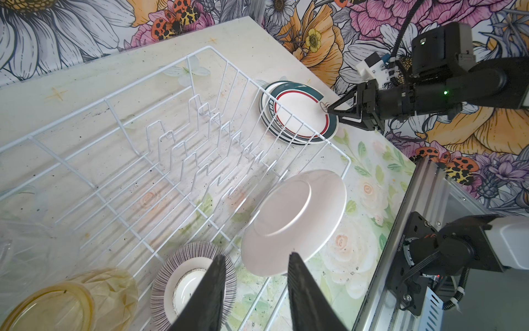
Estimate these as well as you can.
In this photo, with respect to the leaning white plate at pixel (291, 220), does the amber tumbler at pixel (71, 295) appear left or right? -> left
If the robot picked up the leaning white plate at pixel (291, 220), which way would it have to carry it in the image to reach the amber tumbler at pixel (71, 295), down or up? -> down
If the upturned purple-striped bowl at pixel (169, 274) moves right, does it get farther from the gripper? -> no
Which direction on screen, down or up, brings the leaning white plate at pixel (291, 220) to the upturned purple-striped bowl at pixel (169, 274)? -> down
